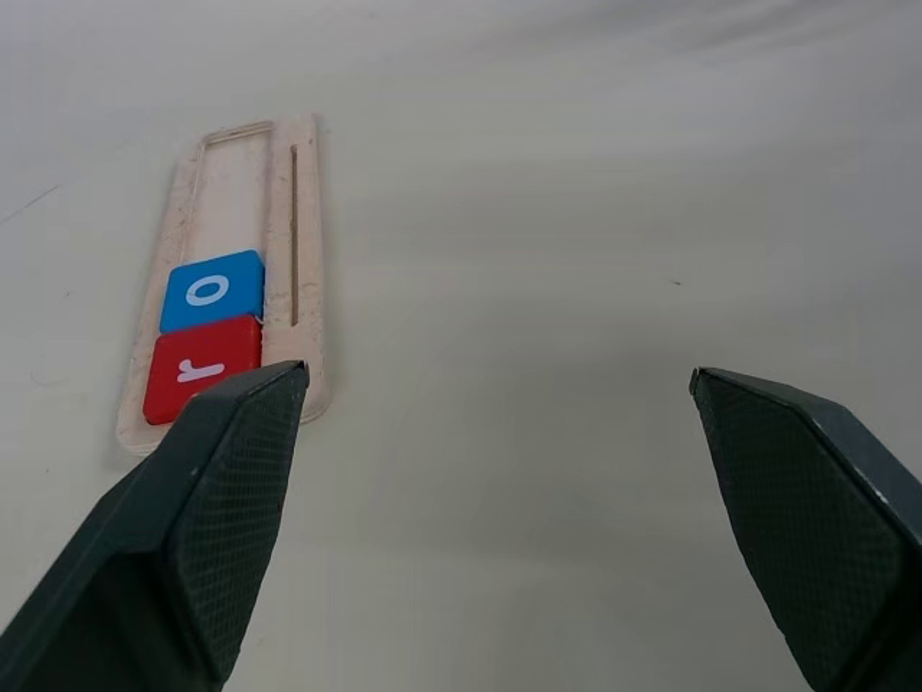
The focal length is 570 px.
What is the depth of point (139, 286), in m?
0.23
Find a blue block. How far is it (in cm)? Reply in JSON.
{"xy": [216, 289], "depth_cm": 20.4}
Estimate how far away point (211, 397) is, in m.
0.08
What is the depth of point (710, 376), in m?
0.10
